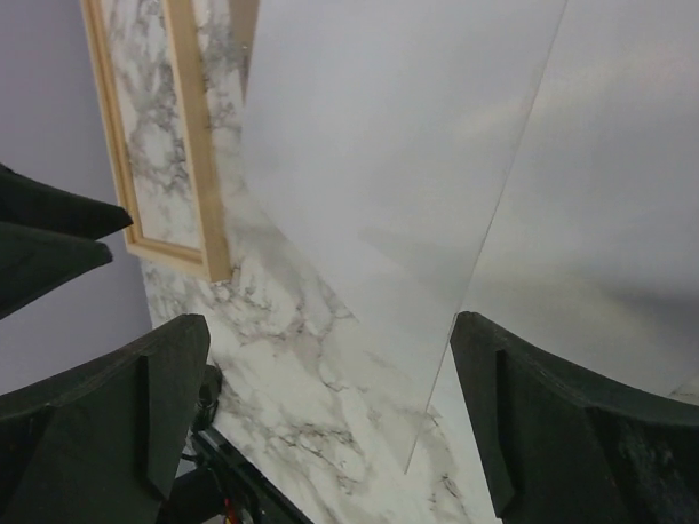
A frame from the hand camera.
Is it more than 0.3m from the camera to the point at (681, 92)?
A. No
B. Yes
A.
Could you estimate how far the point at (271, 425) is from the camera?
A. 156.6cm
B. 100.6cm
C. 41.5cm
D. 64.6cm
C.
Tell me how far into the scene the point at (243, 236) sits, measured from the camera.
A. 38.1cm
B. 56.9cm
A.
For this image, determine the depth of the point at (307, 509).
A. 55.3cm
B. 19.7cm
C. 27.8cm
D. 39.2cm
D.
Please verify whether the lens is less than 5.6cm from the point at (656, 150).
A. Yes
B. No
B.
